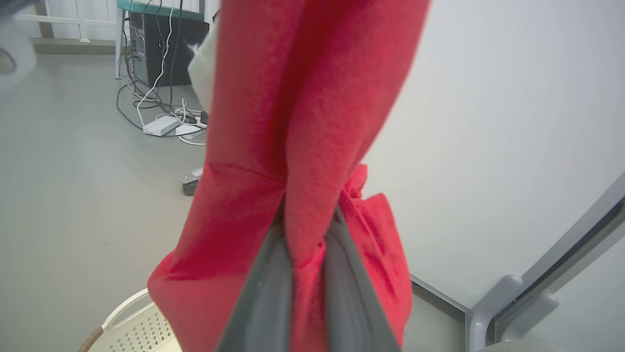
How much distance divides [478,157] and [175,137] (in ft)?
4.090

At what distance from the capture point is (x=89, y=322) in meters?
0.472

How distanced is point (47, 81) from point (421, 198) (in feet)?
7.167

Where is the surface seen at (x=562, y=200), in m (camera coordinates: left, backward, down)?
(-0.499, -0.448, 0.051)

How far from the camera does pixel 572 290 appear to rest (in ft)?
1.579

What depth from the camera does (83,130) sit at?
1.057 m

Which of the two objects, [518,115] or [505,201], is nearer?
[518,115]

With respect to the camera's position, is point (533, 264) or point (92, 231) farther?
point (92, 231)

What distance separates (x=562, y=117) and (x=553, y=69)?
8.8 cm

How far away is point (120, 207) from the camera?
749 mm

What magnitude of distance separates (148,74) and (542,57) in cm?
194.2

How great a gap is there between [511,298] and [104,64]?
2.812 m

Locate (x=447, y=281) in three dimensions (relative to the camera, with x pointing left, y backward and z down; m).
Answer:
(-0.370, -0.636, 0.291)

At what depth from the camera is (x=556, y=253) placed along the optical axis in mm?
481

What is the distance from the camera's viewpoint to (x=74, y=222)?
0.662 metres

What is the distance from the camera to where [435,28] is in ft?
1.550

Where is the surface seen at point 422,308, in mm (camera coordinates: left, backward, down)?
(-328, -688, 393)

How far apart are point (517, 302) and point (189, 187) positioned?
39.87 inches

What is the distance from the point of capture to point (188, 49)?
1.683 m

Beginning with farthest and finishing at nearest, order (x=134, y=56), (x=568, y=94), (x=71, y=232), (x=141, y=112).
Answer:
(x=134, y=56), (x=141, y=112), (x=71, y=232), (x=568, y=94)

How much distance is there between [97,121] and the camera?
3.804ft

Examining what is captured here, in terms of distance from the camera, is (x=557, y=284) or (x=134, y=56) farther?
(x=134, y=56)

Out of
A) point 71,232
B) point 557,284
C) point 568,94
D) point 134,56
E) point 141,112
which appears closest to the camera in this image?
point 568,94
